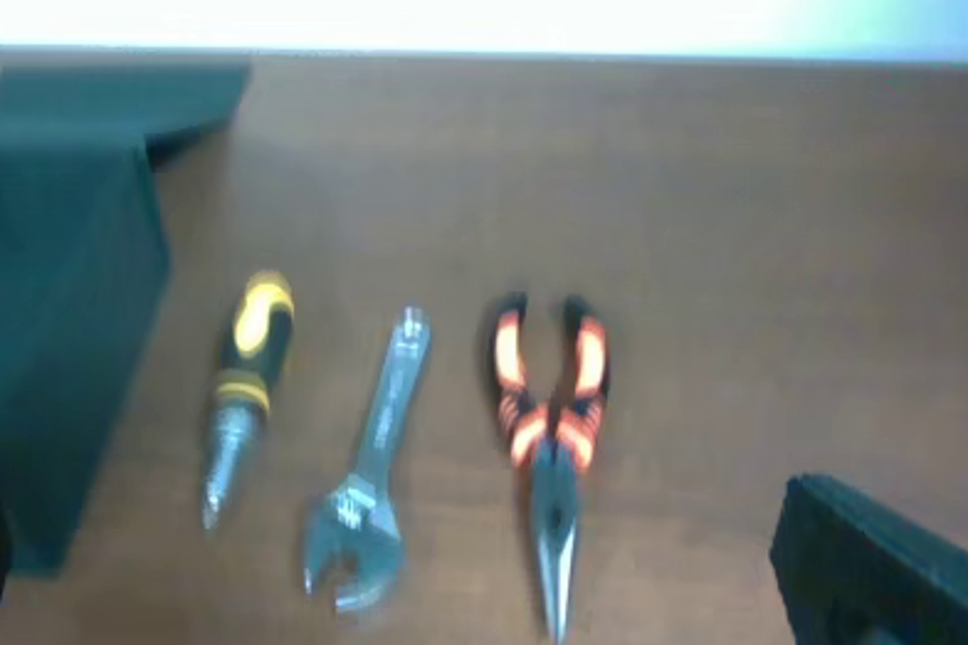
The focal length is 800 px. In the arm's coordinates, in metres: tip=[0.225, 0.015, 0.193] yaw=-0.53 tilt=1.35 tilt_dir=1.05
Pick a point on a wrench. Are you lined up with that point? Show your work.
Wrench: at (351, 532)
Where the gripper would land if it went straight down: below the picture
Gap right in the picture ≈ -0.021 m
Gap up in the picture ≈ 0.116 m
Picture right, in the arm's axes = (cos(yaw), sin(yaw)) = (cos(-0.53), sin(-0.53)) = (0.863, -0.506)
Picture up, in the arm's axes = (-sin(yaw), cos(yaw)) = (0.506, 0.863)
Move = gap right × picture right + gap up × picture up = -0.021 × (0.863, -0.506) + 0.116 × (0.506, 0.863) = (0.041, 0.111) m
New position = tip + move = (0.225, 0.015) + (0.041, 0.111) = (0.266, 0.126) m
Length of the move = √(0.041² + 0.111²) = 0.118 m
Lined up (within 0.02 m)? 0.118 ≥ 0.02, so no
